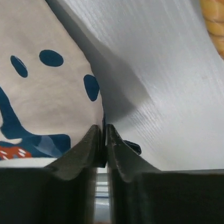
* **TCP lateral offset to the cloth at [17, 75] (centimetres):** 6.6 to the left
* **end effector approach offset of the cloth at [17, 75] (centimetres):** 3.8
